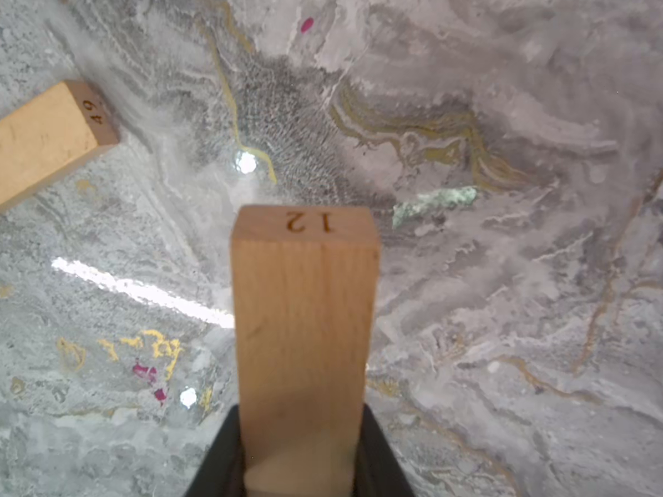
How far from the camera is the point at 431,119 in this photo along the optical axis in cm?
13.9

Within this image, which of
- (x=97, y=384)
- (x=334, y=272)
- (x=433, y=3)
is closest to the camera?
(x=334, y=272)

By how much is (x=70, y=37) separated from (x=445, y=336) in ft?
0.61

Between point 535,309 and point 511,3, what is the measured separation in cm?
10.7

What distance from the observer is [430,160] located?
14.3cm

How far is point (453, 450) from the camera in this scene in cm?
18.0

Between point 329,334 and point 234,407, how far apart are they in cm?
3.9

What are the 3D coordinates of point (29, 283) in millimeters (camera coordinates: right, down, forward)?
(-135, 15, 155)

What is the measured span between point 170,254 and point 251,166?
50mm

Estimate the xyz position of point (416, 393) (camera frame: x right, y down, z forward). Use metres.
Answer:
(0.036, 0.057, 0.171)

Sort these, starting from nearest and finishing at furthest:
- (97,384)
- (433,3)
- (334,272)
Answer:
(334,272)
(433,3)
(97,384)

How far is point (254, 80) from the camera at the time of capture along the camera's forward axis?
133 millimetres

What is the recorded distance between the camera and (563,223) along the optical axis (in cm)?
15.0

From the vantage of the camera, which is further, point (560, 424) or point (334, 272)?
point (560, 424)

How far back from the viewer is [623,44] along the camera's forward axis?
0.436ft

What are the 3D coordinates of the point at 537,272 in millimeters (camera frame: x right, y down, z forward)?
(79, 8, 156)

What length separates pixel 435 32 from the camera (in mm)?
130

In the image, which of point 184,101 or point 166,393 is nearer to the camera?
point 184,101

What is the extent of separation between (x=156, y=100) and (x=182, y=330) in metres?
0.09

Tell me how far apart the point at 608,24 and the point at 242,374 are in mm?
156

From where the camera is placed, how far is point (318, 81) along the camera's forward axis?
134 millimetres

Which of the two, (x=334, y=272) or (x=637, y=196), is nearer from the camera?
(x=334, y=272)

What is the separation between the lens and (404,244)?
0.15 m
